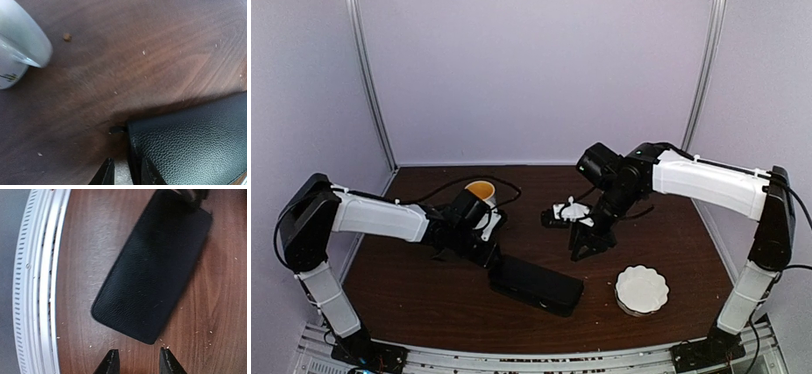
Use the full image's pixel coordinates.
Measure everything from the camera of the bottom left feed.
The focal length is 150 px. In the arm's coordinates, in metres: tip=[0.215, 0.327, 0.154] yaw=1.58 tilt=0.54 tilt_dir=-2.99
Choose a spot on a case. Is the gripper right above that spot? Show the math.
Case: at (152, 266)
Spot straight below the gripper: (146, 321)
Error right in the picture ≈ 0.011 m
Error up in the picture ≈ 0.080 m
Picture right, in the arm's axes = (cos(yaw), sin(yaw)) = (cos(1.58), sin(1.58)) = (-0.009, 1.000)
Picture up, in the arm's axes = (-sin(yaw), cos(yaw)) = (-1.000, -0.009)
Move = error right × picture right + error up × picture up = 0.011 × (-0.009, 1.000) + 0.080 × (-1.000, -0.009) = (-0.080, 0.010) m
Goal = tip + move = (0.215, 0.327) + (-0.080, 0.010) = (0.135, 0.337) m
Length of the move = √((-0.080)² + 0.010²) = 0.081 m
Lined up (within 0.02 m)? 0.081 ≥ 0.02, so no
